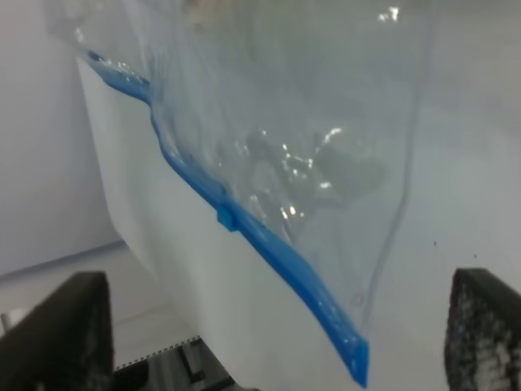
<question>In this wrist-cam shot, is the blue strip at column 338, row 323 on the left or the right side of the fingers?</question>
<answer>right</answer>
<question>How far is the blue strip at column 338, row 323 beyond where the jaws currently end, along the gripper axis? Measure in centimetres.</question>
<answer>16.2 centimetres</answer>
